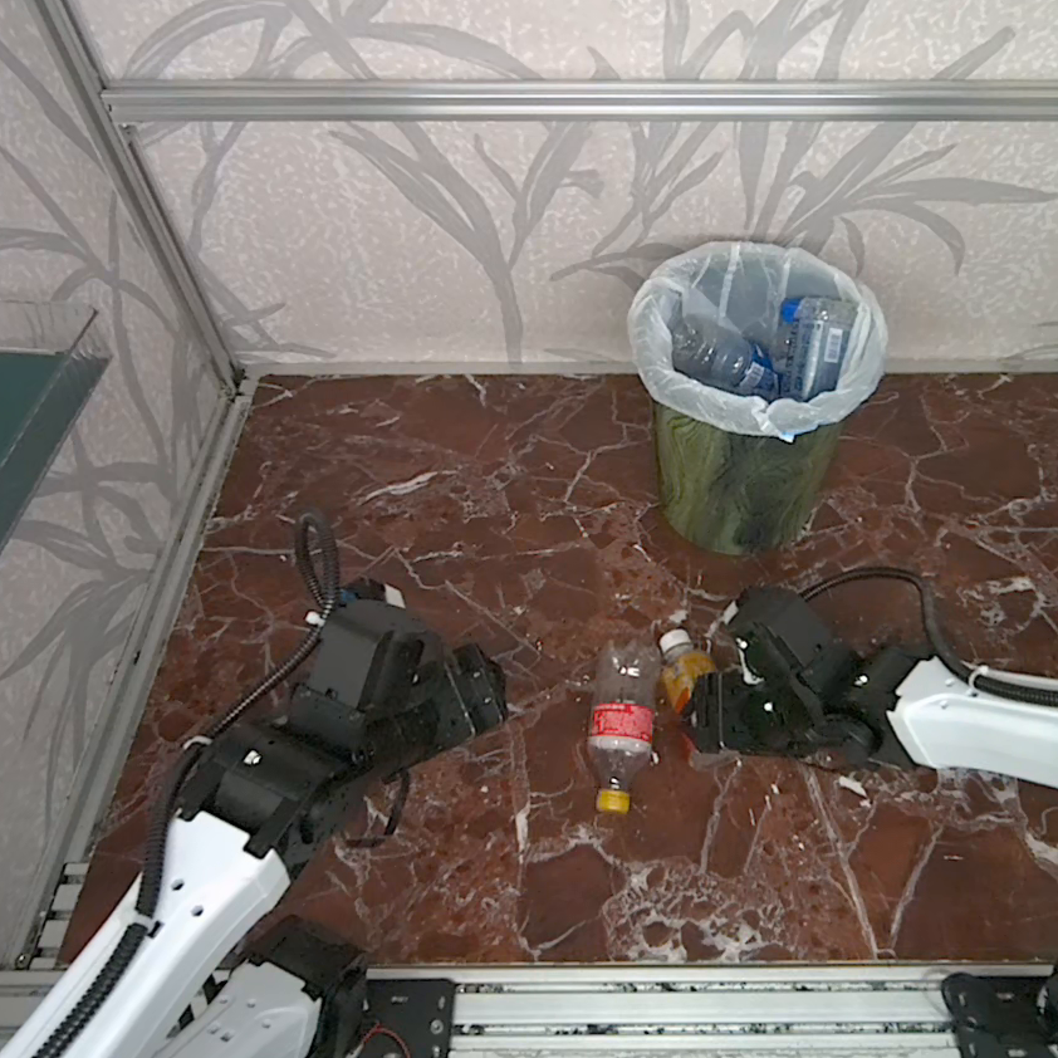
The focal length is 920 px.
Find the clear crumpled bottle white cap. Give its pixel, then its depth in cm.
(705, 346), 97.8 cm
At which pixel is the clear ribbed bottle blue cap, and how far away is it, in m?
(821, 328), 0.913 m
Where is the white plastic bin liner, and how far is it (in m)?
(754, 274), 0.988 m
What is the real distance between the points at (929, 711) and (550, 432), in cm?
67.4
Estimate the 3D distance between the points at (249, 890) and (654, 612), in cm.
56.6
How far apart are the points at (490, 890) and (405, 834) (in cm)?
9.5
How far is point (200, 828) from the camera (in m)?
0.51
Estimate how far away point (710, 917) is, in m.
0.81
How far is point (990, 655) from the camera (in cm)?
97.4
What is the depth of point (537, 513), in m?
1.10
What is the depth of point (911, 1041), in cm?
75.0
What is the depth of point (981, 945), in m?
0.80
